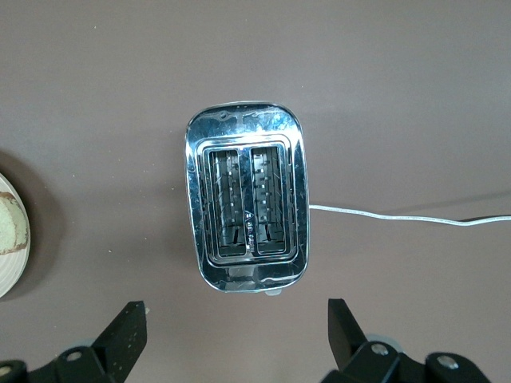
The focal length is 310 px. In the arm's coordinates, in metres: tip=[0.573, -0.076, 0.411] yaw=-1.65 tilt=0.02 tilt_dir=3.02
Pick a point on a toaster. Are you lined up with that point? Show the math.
Toaster: pixel (246, 200)
Where the gripper would land: (247, 213)
Gap right in the picture ≈ 0.000 m
Gap up in the picture ≈ 0.017 m
Picture right, in the arm's axes = (cos(yaw), sin(yaw)) = (cos(-1.65), sin(-1.65)) = (-0.079, -0.997)
Picture up, in the arm's axes = (-sin(yaw), cos(yaw)) = (0.997, -0.079)
Move = gap right × picture right + gap up × picture up = 0.000 × (-0.079, -0.997) + 0.017 × (0.997, -0.079) = (0.017, -0.001) m
Goal = tip + move = (0.573, -0.076) + (0.017, -0.001) = (0.590, -0.077) m
Distance to move = √(0.017² + (-0.001)²) = 0.017 m
Lined up (within 0.02 m)? 0.017 < 0.02, so yes
